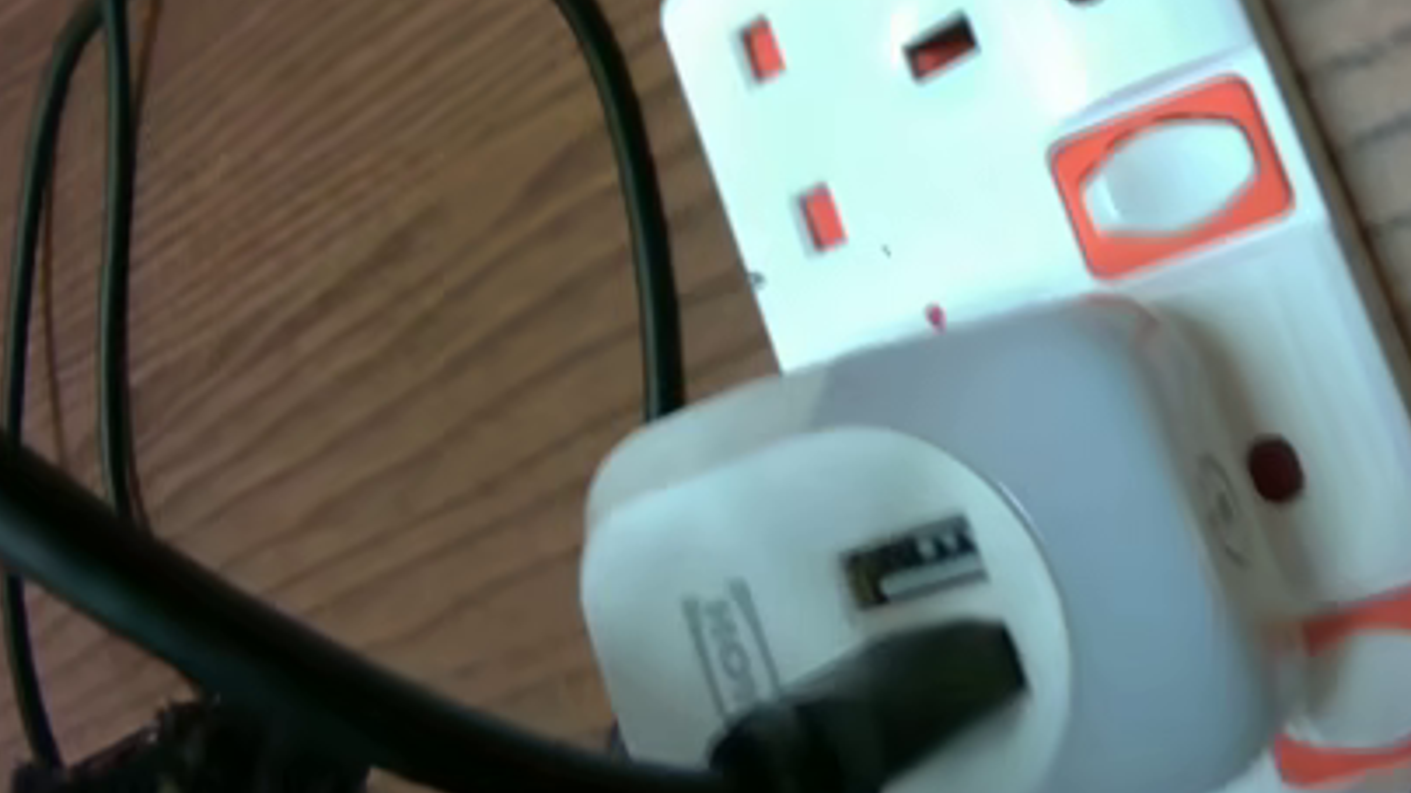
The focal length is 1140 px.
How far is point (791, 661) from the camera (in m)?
0.102
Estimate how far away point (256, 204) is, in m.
0.235
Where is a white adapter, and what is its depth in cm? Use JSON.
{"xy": [979, 473], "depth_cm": 9.1}
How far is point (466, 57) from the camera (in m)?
0.200
